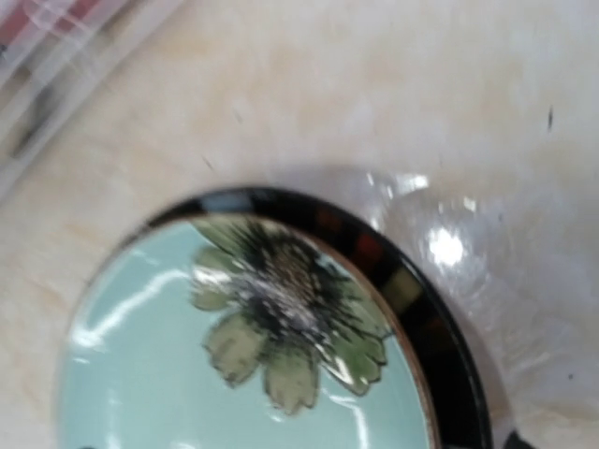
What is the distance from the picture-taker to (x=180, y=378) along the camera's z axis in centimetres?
21.4

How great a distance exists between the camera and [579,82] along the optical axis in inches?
7.41

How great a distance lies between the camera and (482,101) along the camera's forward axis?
0.683 ft

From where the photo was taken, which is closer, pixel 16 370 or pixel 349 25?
pixel 349 25

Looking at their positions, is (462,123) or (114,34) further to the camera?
(114,34)

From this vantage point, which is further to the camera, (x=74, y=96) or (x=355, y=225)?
(x=74, y=96)

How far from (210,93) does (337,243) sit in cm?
15.6

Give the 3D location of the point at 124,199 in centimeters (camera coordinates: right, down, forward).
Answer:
(-11.1, -1.6, 30.3)

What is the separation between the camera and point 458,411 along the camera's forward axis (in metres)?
0.146

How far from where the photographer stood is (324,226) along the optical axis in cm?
18.5

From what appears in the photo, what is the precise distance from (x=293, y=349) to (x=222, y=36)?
0.685ft

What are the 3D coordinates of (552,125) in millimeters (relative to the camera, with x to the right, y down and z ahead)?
(112, -43, 191)

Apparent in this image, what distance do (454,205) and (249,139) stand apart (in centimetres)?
12.0

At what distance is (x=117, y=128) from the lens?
0.325m

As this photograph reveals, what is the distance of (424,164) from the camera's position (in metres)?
0.215

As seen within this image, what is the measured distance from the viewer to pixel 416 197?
21.3 centimetres

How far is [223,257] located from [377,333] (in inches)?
3.08

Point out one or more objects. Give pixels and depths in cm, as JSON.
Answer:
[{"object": "flat plate", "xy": [234, 374], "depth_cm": 20.0}]
